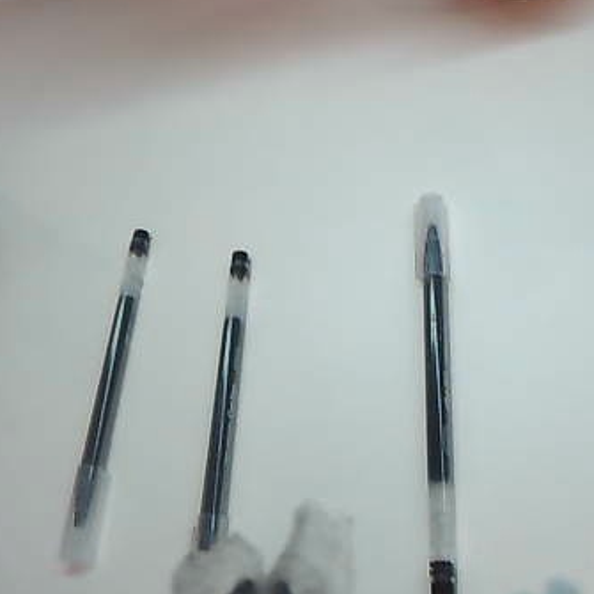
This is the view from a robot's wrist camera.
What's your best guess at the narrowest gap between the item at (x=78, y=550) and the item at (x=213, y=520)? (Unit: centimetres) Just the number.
5
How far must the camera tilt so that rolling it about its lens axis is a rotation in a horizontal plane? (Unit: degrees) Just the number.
38
